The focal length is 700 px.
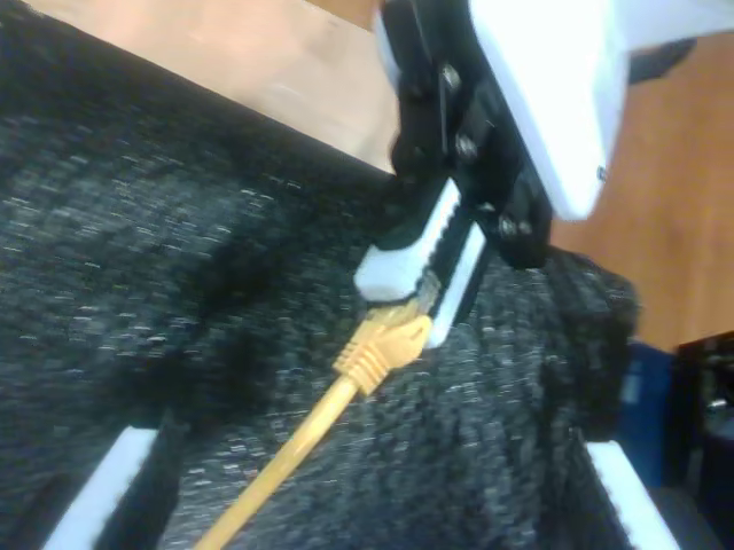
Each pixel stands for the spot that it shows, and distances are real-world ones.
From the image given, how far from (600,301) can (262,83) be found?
1.143 feet

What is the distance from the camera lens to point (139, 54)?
23.42 inches

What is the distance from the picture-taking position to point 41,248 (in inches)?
17.03

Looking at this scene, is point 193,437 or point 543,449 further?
point 543,449

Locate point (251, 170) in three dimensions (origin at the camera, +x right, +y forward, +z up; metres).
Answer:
(-0.087, 0.489, 0.072)

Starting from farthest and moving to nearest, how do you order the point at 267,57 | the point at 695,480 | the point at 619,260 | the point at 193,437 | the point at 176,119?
the point at 619,260 > the point at 267,57 > the point at 695,480 > the point at 176,119 > the point at 193,437

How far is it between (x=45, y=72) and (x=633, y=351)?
0.48 m

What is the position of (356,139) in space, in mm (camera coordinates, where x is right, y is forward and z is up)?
(-18, 646, 124)

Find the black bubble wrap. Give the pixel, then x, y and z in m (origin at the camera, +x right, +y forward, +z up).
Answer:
[149, 253], at (-0.146, 0.453, 0.012)

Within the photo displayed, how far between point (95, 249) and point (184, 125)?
4.11 inches

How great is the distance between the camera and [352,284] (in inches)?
19.47

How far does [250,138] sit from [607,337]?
31.8 cm

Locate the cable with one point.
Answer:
(367,362)

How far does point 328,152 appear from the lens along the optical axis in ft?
1.69

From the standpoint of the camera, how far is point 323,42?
0.66 metres

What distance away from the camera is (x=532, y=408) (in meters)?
0.52

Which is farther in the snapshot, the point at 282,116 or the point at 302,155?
the point at 282,116

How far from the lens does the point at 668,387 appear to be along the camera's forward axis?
631mm

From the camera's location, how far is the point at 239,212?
47.8cm
